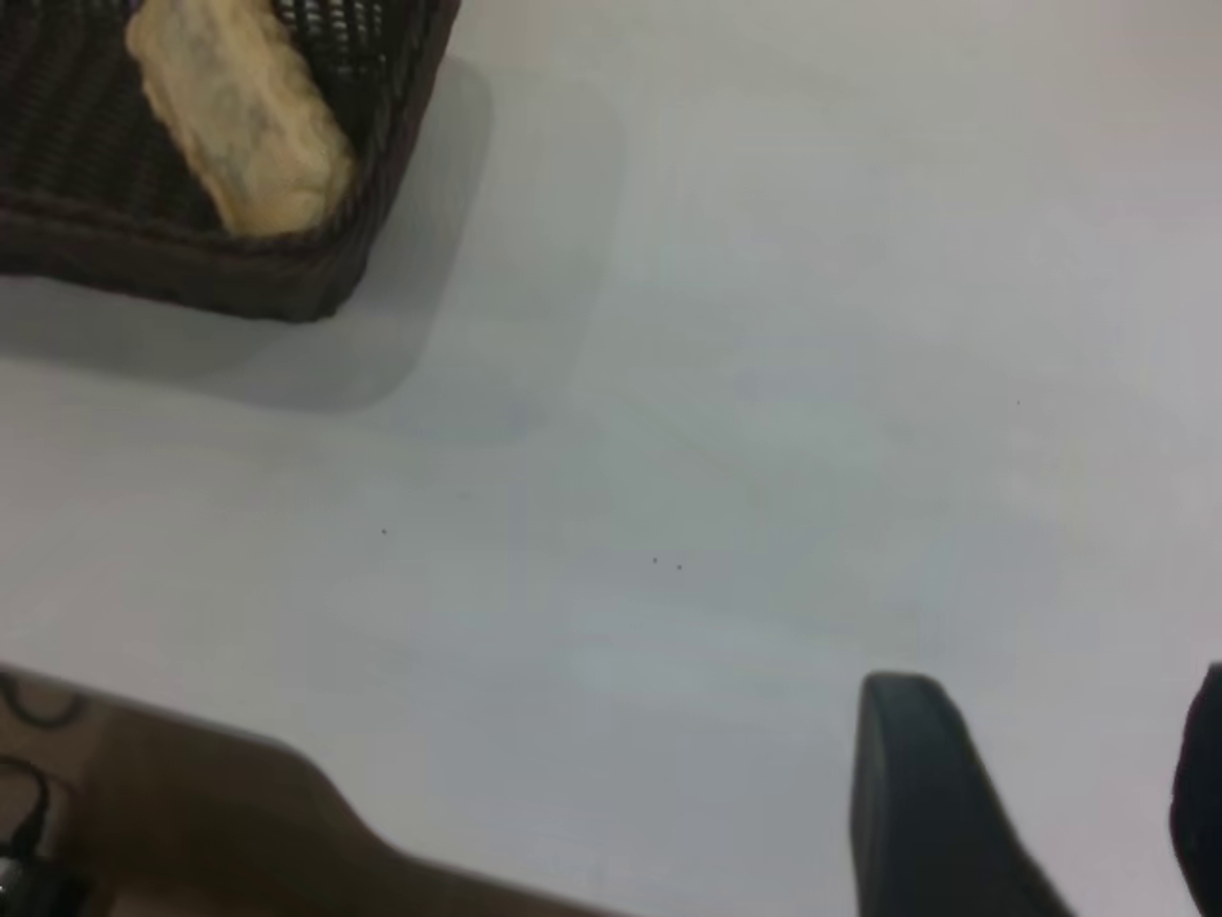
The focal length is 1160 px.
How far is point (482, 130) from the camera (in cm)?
53.8
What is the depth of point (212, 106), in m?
0.466
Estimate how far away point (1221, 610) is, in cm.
45.3
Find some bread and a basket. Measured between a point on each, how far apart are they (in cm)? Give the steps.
Bread: pixel (237, 113), depth ≈ 46.1 cm
Basket: pixel (191, 266), depth ≈ 39.9 cm
Difference in the image plane ≈ 7.1 cm
Depth difference = 46.1 − 39.9 = 6.2 cm
Distance = √(difference in the image plane² + depth difference²) = √(7.1² + 6.2²) = 9.4 cm
